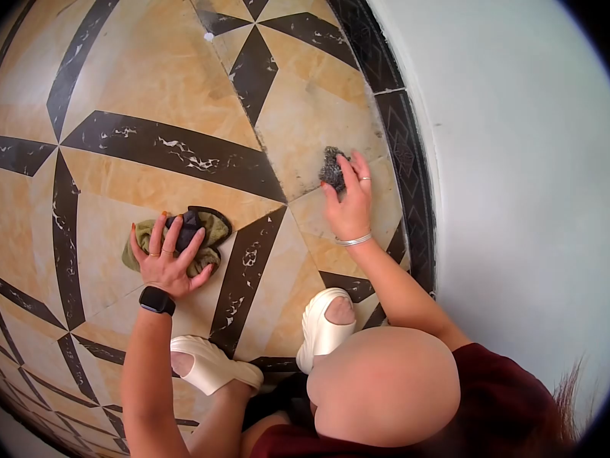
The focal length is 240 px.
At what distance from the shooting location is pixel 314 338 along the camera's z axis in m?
0.467

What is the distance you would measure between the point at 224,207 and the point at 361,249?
0.219 meters

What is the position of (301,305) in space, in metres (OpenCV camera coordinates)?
(-0.006, 0.160, 0.477)

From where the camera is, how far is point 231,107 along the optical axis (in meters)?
0.298

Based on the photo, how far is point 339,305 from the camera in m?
0.448

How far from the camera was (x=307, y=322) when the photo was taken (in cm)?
47.2

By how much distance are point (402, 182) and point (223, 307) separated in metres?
0.422

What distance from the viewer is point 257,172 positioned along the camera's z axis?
0.347 meters

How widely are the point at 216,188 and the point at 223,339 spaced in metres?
0.315

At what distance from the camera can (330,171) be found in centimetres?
35.8

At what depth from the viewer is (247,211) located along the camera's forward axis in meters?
0.365

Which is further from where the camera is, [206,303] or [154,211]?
[206,303]

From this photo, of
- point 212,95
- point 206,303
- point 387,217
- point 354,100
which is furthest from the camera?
point 387,217

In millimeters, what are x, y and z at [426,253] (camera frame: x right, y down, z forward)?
(267, 52, 464)

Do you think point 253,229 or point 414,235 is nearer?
point 253,229

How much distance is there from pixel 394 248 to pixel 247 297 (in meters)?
0.338

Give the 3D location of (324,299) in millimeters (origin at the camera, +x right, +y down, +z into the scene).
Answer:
(40, 140, 451)

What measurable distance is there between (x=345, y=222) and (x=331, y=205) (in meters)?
0.037

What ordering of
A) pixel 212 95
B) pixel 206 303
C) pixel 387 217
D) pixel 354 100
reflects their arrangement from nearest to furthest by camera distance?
pixel 212 95, pixel 354 100, pixel 206 303, pixel 387 217

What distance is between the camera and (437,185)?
1.126ft

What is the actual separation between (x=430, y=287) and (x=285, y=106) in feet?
1.614

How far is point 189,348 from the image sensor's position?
0.378 m

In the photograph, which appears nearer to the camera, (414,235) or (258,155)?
(258,155)
